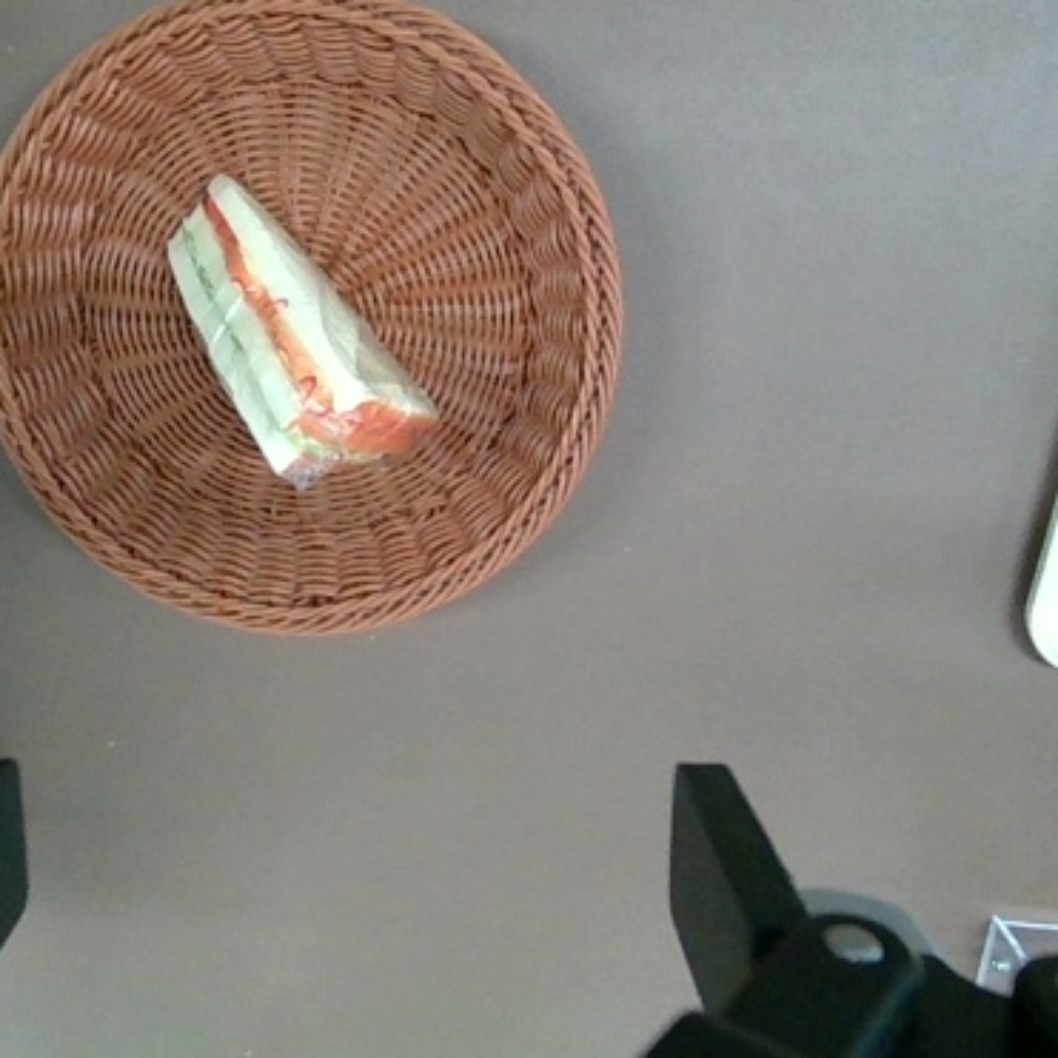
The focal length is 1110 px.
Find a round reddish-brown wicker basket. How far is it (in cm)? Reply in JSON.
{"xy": [520, 497], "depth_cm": 51.3}
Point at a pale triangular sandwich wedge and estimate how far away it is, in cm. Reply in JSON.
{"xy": [295, 329], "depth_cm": 44.7}
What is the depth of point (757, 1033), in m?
0.09
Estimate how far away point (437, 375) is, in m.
0.54
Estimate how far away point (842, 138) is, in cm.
51.9
